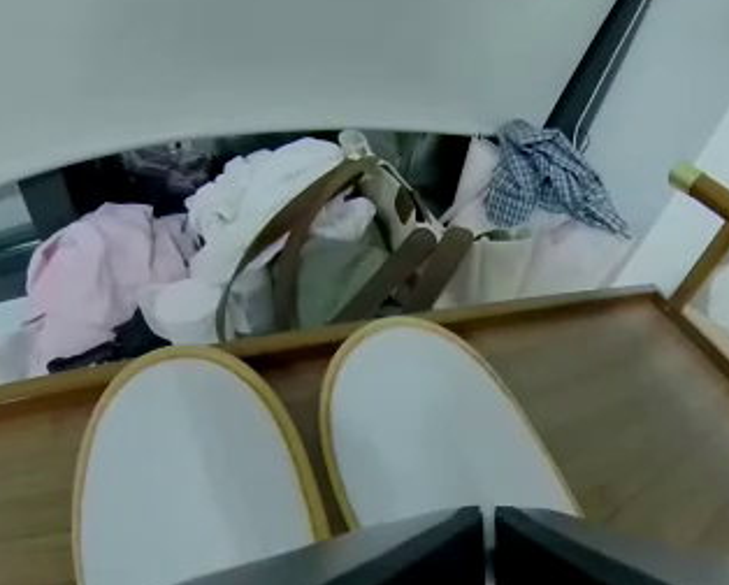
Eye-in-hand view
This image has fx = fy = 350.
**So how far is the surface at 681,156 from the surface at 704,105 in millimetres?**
94 millimeters

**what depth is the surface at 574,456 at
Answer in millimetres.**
155 millimeters

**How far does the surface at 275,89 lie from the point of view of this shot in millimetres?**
475 millimeters

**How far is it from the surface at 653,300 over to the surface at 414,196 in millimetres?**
314 millimeters

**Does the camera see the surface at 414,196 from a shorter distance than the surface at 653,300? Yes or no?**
No

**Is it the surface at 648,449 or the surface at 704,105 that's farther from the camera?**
The surface at 704,105

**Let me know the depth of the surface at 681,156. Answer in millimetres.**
409 millimeters

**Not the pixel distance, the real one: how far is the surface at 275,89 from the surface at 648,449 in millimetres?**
578 millimeters

